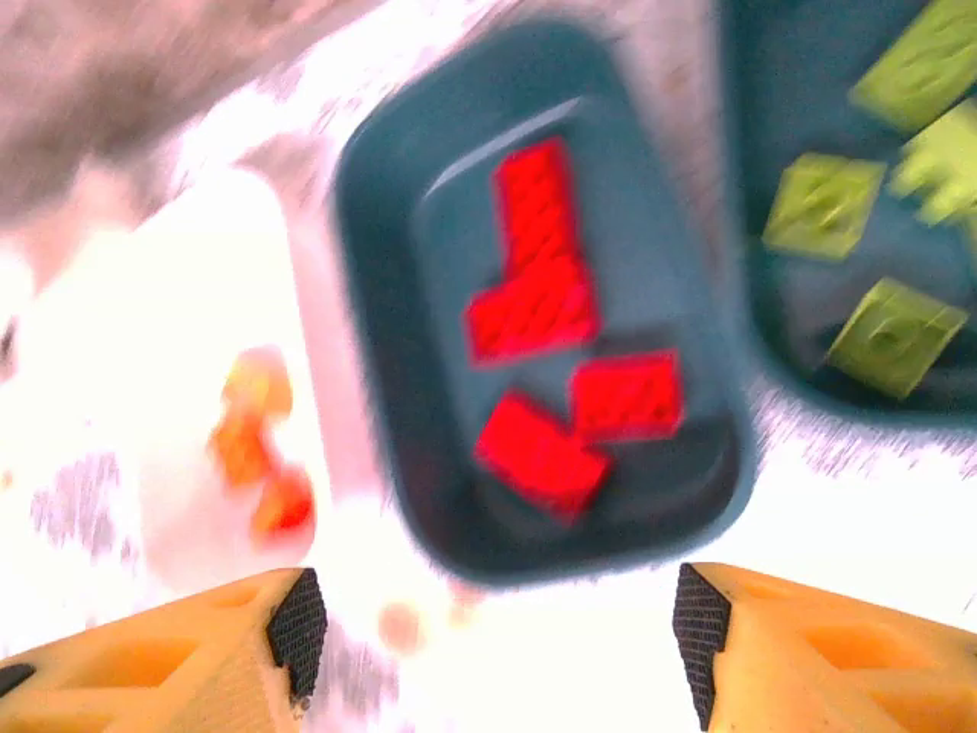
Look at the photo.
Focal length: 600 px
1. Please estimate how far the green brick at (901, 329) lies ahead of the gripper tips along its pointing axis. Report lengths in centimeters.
approximately 14.4 cm
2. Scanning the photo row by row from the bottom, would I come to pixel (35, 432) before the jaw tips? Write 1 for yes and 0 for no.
0
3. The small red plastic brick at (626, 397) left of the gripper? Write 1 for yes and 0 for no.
0
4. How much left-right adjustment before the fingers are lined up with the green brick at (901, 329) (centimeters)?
16.0 cm to the right
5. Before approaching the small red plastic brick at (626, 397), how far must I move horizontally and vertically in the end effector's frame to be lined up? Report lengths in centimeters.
6.1 cm to the right / 5.7 cm down
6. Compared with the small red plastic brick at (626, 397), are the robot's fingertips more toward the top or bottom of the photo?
bottom
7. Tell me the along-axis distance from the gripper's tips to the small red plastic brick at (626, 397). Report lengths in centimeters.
approximately 17.1 cm
